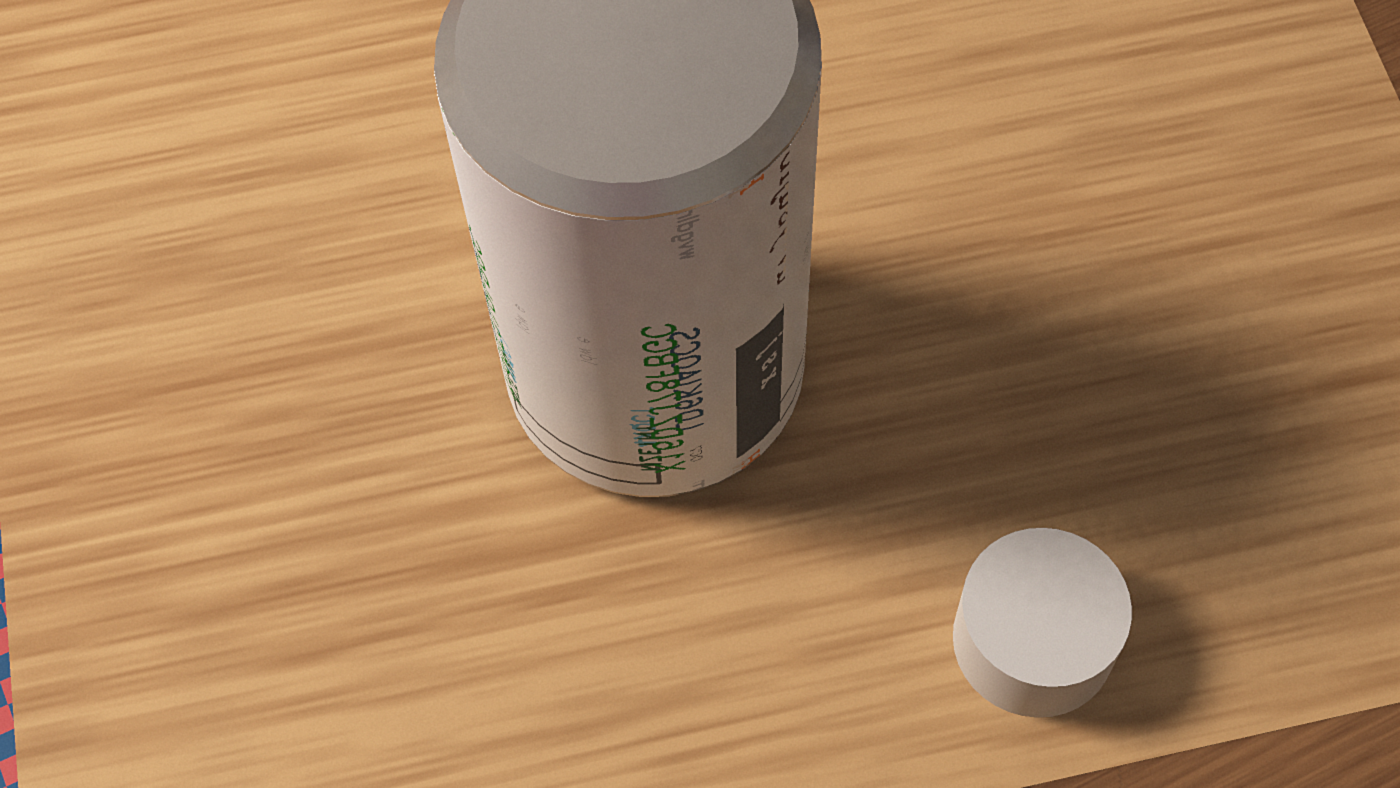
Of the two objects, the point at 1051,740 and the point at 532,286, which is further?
the point at 1051,740

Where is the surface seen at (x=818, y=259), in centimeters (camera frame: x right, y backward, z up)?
(2.7, -45.7, 3.1)

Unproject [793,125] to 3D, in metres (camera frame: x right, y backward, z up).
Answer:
(0.016, -0.331, 0.045)

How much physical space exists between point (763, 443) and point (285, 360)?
110mm

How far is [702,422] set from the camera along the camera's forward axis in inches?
15.67

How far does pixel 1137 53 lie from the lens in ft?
1.576

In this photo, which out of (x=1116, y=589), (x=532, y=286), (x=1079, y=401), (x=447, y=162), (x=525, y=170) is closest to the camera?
(x=525, y=170)

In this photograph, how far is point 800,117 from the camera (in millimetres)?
332

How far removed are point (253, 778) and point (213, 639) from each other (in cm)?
3.2

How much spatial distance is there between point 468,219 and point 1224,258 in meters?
0.185

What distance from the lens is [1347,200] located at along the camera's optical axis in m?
0.461

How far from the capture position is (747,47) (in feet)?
1.097

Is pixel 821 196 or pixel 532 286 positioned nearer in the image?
pixel 532 286

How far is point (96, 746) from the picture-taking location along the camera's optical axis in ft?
1.341

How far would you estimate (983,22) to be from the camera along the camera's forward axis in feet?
1.593

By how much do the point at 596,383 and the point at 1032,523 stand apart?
0.348 ft

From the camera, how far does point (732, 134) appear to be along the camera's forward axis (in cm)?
32.7
